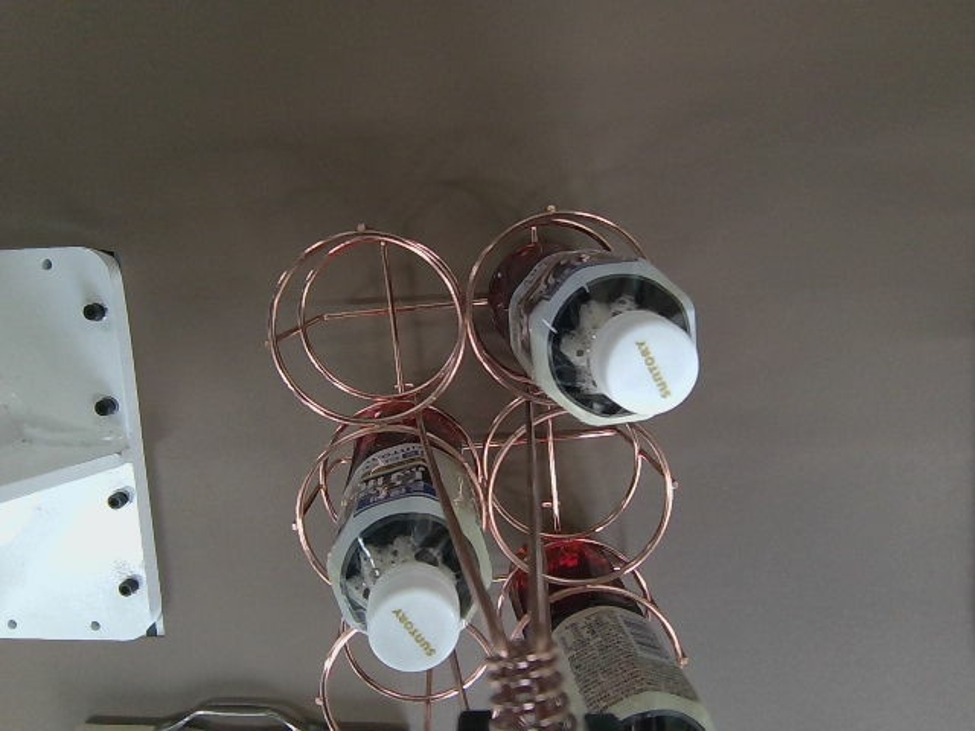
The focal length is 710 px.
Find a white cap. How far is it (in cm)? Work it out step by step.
Position in the image: (415, 605)
Edge pixels: (413, 562), (413, 670)
Span in pixels = 670 - 562 = 108 px
Physical span ~ 3.5 cm
Depth = focal length * physical span / span in pixels = 710 * 3.5 / 108 = 23.0 cm
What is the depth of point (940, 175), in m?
0.400
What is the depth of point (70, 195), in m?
0.441
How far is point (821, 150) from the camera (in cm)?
40.2
